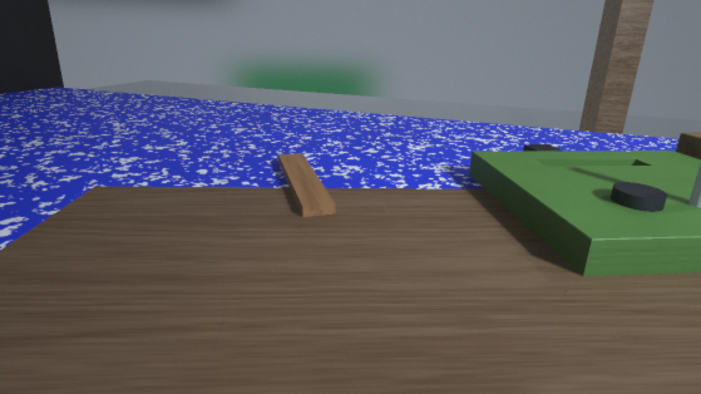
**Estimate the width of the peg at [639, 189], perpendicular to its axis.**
2.6 centimetres.

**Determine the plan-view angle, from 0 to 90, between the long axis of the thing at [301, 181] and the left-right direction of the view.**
74°.

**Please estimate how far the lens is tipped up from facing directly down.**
68°.

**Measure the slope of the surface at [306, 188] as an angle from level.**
0°.

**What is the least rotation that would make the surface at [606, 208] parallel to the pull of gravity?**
90°.

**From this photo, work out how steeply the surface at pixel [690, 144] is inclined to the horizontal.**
90°.

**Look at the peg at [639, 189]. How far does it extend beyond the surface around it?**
0.8 centimetres.

